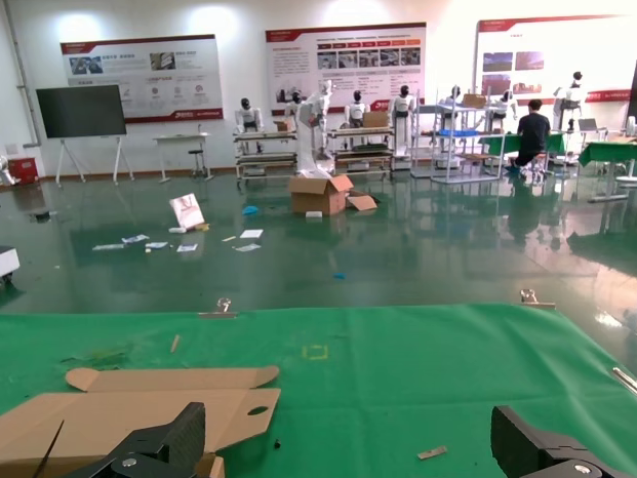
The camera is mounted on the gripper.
Operator: Let me know the depth of the point at (x=384, y=262). Round it.
Robot: 3.4 m.
Operator: If I'm looking through this camera, how far away is the point at (x=212, y=324)? Round it.
Robot: 0.7 m.
Operator: What is the Euclidean distance between the point at (x=384, y=262) and the point at (x=22, y=148)? Round it.
Robot: 6.7 m.
Operator: Compute the depth of the point at (x=370, y=249) in camera coordinates. Round it.
Robot: 3.7 m.
Operator: Please tell me the depth of the point at (x=454, y=233) as seen from the camera. Round it.
Robot: 4.1 m.
Operator: What's the range from the camera to the point at (x=22, y=148)? Round it.
Robot: 6.8 m.
